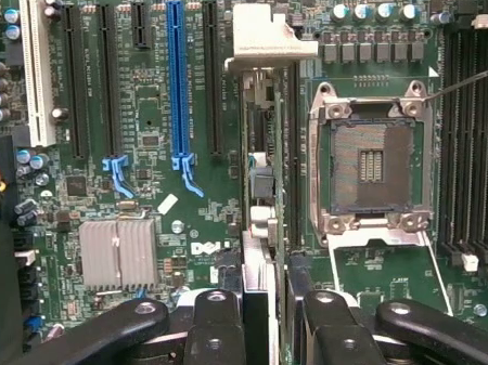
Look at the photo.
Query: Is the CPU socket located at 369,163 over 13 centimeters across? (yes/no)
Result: No
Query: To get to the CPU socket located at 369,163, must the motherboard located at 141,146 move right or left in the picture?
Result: right
